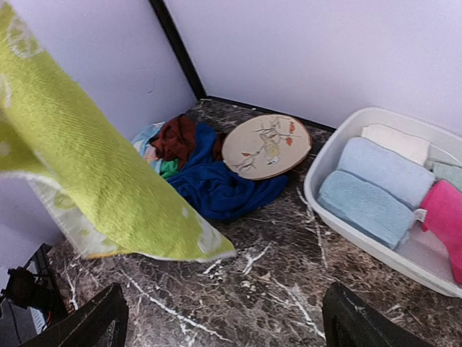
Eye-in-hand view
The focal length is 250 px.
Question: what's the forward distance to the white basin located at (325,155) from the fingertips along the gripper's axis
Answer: About 31.0cm

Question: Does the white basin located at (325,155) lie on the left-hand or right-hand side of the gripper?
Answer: Right

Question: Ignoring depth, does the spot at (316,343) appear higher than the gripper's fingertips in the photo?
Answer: No

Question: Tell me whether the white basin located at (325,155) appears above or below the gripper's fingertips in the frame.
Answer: Above

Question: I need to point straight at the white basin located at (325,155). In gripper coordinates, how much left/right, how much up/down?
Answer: Right by 17.0cm / down by 5.5cm

